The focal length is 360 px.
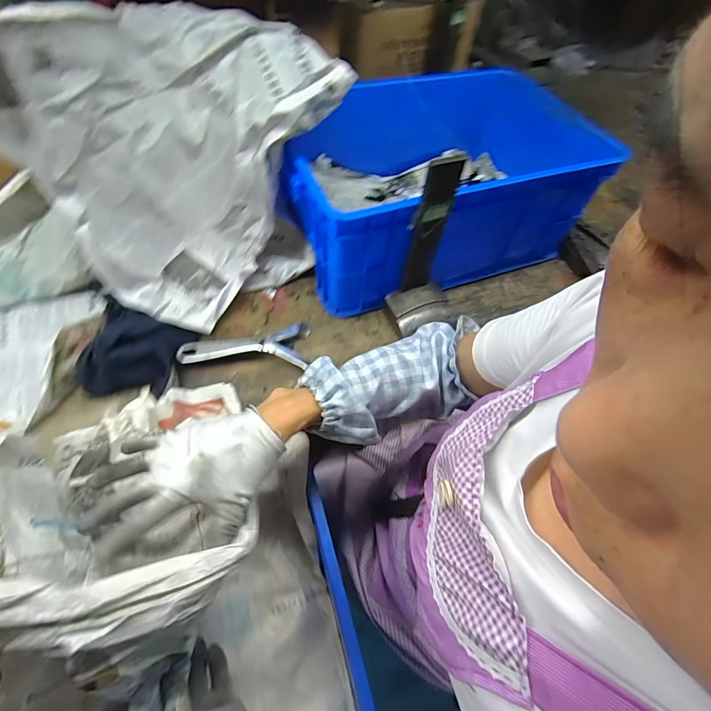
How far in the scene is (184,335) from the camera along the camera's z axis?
539 mm

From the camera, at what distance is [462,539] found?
26.7cm

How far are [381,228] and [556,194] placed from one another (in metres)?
0.31

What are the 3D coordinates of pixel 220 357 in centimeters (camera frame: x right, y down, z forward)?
(-20.1, 0.2, 53.2)

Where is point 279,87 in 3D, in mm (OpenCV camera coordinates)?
(-113, -397, 530)

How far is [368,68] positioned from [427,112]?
1.476 ft

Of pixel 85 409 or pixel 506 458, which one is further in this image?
pixel 85 409

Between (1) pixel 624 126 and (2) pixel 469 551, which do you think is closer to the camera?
(2) pixel 469 551

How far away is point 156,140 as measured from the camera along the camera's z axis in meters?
0.50

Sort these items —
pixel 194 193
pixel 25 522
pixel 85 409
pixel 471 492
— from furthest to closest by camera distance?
pixel 194 193, pixel 85 409, pixel 25 522, pixel 471 492

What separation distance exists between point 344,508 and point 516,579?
0.41 m

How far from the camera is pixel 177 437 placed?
1.094 ft

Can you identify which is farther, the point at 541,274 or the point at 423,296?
the point at 541,274

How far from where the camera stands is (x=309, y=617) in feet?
1.41

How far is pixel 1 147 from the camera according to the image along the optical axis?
368 mm

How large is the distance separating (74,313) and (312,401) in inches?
19.14

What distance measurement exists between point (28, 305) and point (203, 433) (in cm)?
48.4

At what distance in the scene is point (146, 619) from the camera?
228 millimetres

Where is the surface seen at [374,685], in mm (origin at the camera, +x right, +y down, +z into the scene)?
(49, 861, 933)

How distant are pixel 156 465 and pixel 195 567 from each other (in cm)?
10.2

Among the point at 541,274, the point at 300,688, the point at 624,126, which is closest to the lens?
the point at 300,688

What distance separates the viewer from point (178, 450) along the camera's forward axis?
0.32m

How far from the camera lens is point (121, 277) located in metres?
0.49
